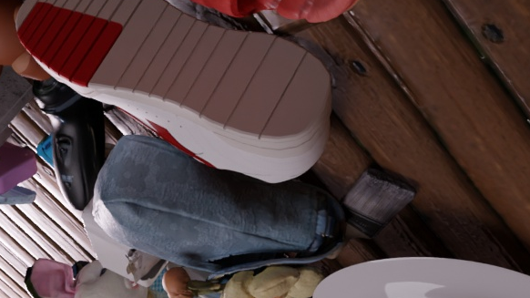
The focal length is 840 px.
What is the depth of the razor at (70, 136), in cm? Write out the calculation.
Edge pixels: (51, 78), (83, 209)
Actual size parallel to the image plane: about 11.6 cm
Apparent size = sqrt((83 - 51)^2 + (209 - 78)^2) = 135 px
Distance = focal length * actual size / apparent size = 840 * 11.6 / 135 = 72.2 cm
